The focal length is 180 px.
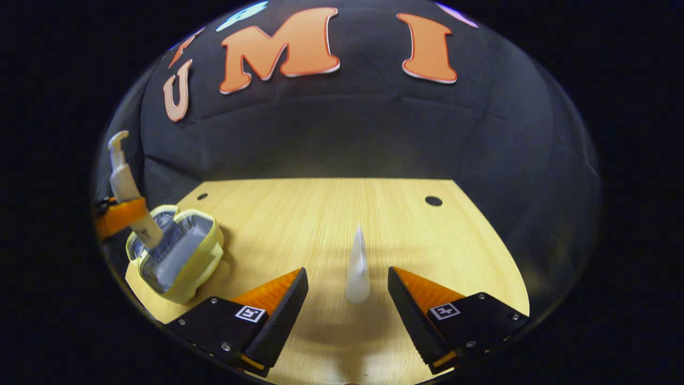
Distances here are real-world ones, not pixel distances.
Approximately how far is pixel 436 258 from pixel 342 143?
433 mm

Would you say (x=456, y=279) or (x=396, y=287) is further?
(x=456, y=279)

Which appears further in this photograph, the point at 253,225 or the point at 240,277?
the point at 253,225

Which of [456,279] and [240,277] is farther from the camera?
[240,277]

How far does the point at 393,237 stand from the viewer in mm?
361

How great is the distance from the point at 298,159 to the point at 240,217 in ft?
0.942

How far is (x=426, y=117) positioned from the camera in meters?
0.414

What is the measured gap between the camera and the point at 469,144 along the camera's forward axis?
18.05 inches

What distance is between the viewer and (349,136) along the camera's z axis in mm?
483

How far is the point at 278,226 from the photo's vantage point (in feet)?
1.360

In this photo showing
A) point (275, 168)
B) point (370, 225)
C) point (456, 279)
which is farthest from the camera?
point (275, 168)

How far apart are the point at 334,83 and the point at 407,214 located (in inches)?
17.24

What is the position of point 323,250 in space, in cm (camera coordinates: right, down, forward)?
(-4.2, 12.6, 34.4)

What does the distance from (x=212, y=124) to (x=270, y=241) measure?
0.498 metres

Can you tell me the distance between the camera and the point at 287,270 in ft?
0.985

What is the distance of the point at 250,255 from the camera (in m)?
0.330

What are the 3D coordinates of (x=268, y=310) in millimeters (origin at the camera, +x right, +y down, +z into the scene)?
(-45, 78, 75)

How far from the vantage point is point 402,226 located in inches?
15.28

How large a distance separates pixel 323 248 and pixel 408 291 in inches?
10.57

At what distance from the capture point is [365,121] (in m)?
0.441

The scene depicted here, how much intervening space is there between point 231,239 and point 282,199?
21.8 cm

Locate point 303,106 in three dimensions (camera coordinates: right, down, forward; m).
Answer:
(-0.110, -0.287, 0.406)

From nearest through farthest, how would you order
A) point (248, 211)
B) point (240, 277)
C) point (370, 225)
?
point (240, 277) < point (370, 225) < point (248, 211)
